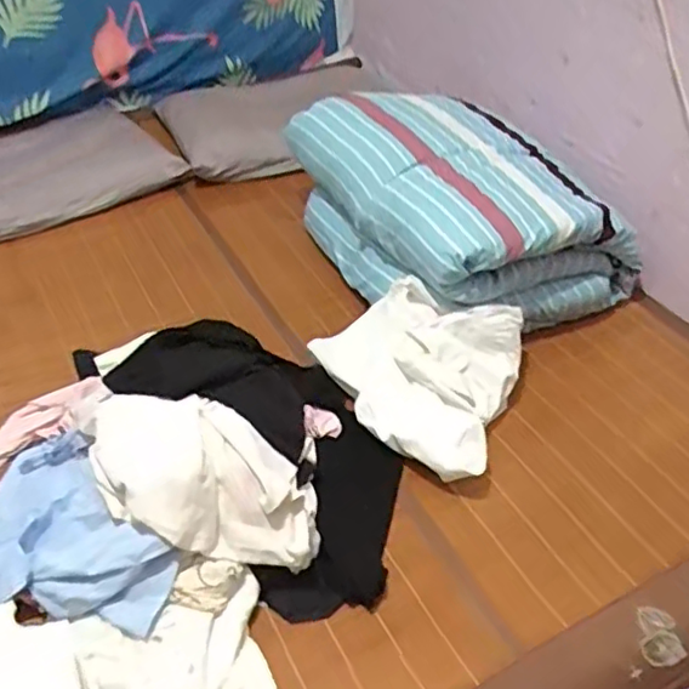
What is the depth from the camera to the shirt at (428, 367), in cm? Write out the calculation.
Opposite edges: (309, 341), (503, 410)
Real size parallel to the image plane ≈ 35.9 cm
Apparent size = √((503 − 309)² + (410 − 341)²) = 206 px
Focal length ≈ 700 px
Distance = focal length × real size ÷ apparent size = 700 × 35.9 ÷ 206 = 122.0 cm
